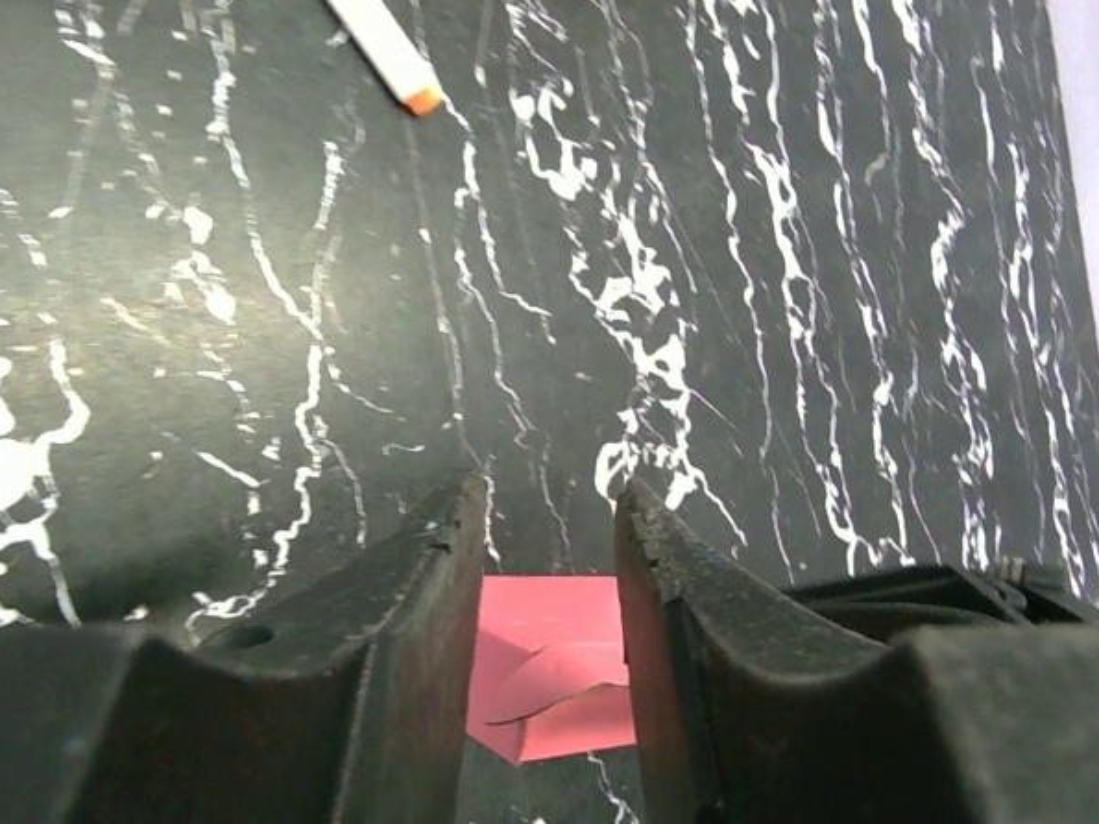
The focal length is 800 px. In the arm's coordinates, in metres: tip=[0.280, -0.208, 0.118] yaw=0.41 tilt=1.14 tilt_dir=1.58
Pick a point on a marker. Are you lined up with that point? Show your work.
Marker: at (407, 74)
Where the gripper would land, going straight down: (318, 481)
Gap right in the image ≈ 0.019 m
Gap up in the image ≈ 0.125 m
Image right, in the arm's axes = (cos(yaw), sin(yaw)) = (cos(0.41), sin(0.41)) = (0.917, 0.399)
Image up, in the arm's axes = (-sin(yaw), cos(yaw)) = (-0.399, 0.917)
Move = gap right * image right + gap up * image up = 0.019 * (0.917, 0.399) + 0.125 * (-0.399, 0.917) = (-0.032, 0.122) m
Target = tip + move = (0.280, -0.208) + (-0.032, 0.122) = (0.248, -0.086) m
Distance to move = sqrt((-0.032)^2 + 0.122^2) = 0.126 m
Lined up (within 0.02 m)? 0.126 >= 0.02, so no
